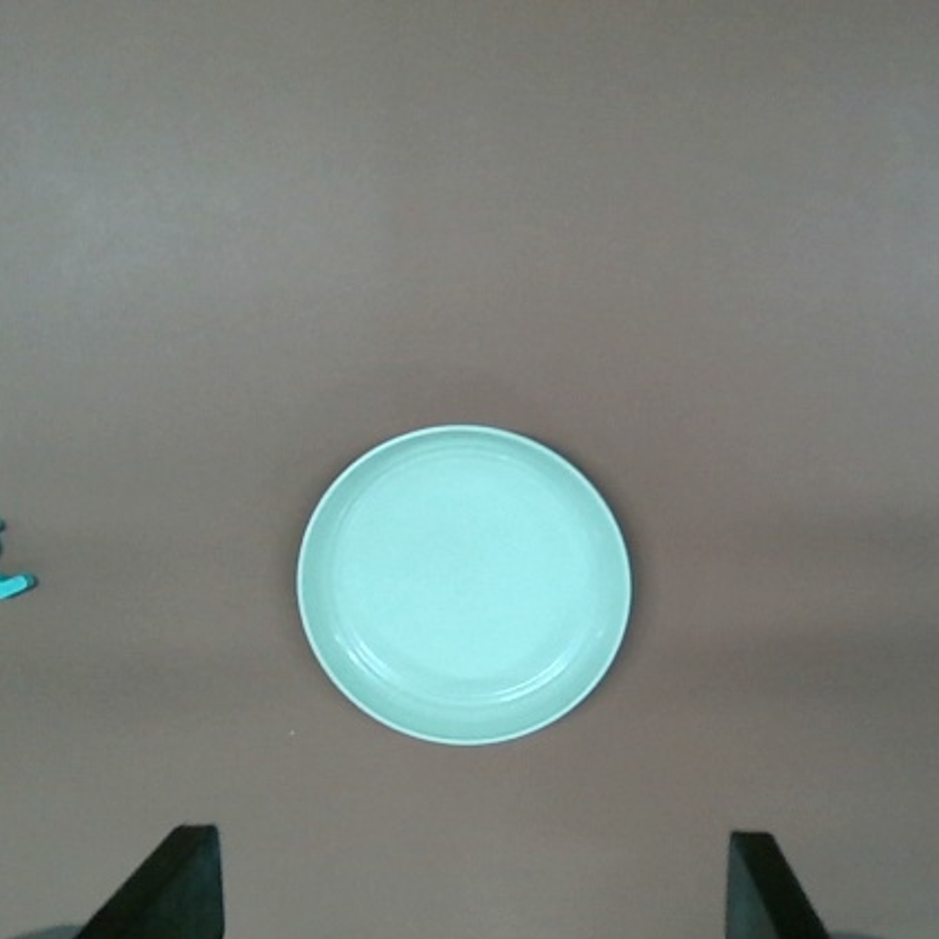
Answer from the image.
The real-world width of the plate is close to 198 millimeters.
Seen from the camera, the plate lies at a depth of 530 millimeters.
